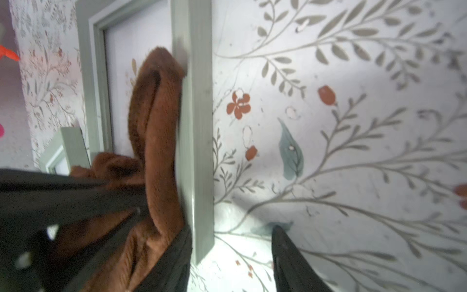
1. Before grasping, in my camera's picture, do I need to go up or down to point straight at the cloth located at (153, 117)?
up
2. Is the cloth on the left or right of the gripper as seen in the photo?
left
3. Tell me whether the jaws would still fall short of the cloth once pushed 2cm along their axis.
yes
